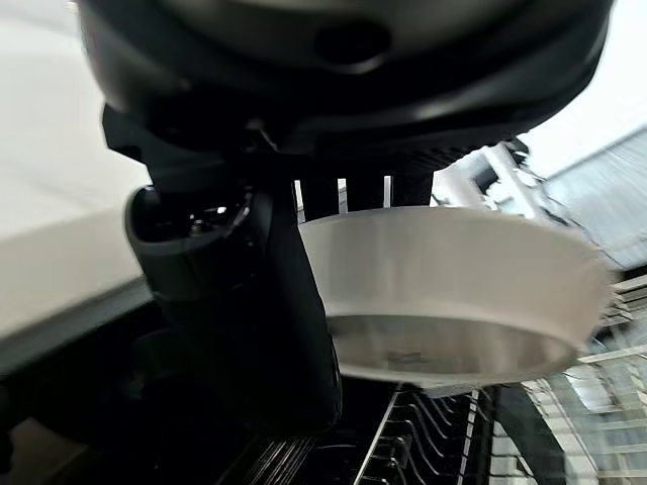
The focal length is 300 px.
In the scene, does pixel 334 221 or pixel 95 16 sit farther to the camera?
pixel 334 221

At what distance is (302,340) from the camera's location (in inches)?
2.83

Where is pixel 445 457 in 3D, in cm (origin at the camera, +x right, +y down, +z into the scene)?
(14.1, 23.4, 35.2)

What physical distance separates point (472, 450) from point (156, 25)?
477 mm

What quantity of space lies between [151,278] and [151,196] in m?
0.016

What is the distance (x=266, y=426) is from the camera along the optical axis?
0.083 metres

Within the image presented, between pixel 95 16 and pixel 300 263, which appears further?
pixel 300 263

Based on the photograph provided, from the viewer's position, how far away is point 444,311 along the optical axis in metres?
0.102

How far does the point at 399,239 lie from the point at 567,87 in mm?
58

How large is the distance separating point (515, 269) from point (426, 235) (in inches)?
1.27

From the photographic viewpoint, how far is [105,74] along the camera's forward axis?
1.88 inches

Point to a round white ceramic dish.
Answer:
(450, 293)

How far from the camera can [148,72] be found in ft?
0.147

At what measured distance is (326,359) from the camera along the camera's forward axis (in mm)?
81

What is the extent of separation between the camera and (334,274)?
3.97 inches

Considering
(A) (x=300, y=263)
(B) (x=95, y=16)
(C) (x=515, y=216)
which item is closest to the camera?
(B) (x=95, y=16)

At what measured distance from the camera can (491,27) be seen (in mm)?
41

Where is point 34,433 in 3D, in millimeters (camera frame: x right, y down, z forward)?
(-162, 103, 172)
